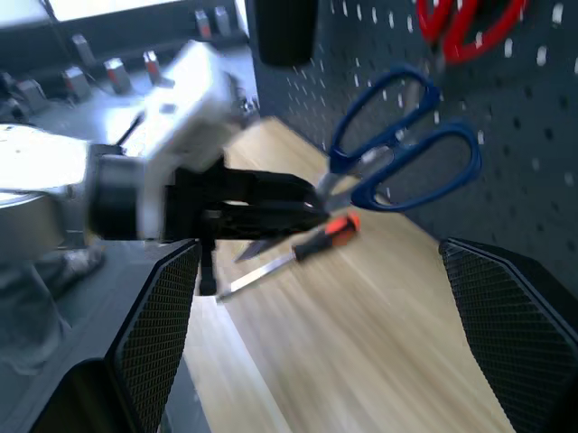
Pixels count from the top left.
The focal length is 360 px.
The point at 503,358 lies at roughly 7.6 centimetres from the camera.
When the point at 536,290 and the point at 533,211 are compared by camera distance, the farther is the point at 533,211.
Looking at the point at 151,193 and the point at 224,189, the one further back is the point at 224,189.
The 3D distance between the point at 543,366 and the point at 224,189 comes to 16.6 centimetres.
